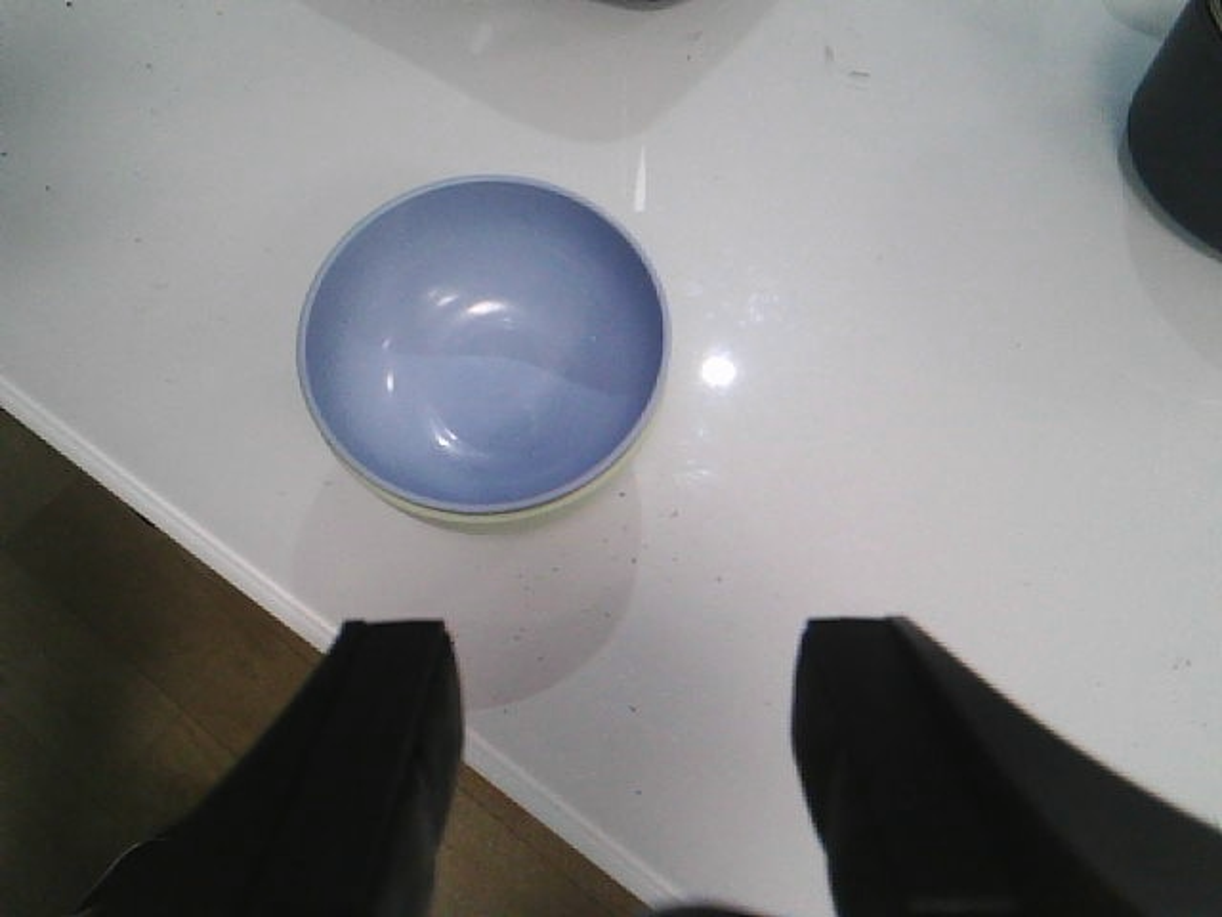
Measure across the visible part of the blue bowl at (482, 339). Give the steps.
Actual span ~ 13.2 cm
Edges: (298, 347), (667, 347)
Apparent span = 667 - 298 = 369 px
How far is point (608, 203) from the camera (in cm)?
46.7
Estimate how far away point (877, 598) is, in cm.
37.0
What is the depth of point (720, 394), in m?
0.414
